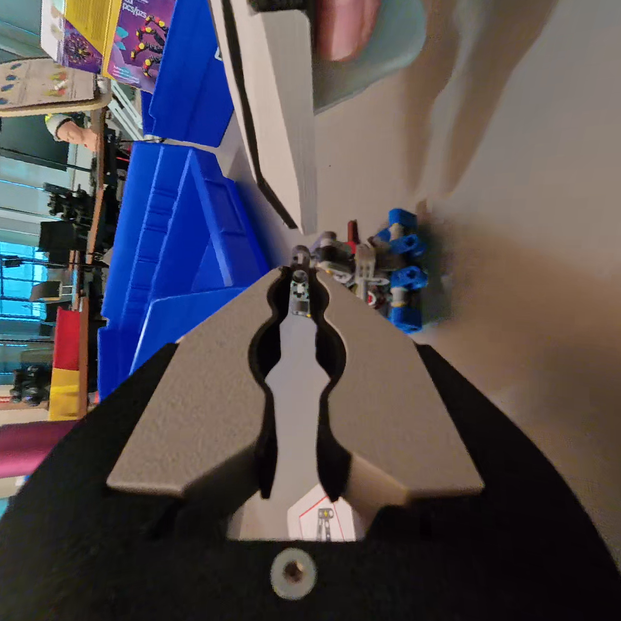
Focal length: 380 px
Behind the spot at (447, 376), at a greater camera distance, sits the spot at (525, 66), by 0.069m.
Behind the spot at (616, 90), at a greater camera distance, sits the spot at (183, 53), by 0.299m.
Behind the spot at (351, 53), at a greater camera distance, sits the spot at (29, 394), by 1.898m.
